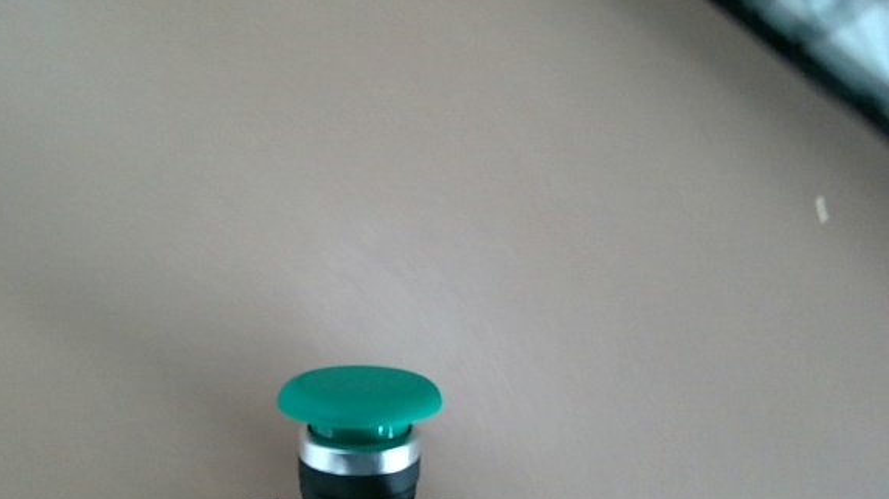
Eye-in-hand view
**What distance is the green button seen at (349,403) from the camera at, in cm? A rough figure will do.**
around 14 cm

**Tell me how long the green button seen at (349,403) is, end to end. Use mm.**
around 38 mm

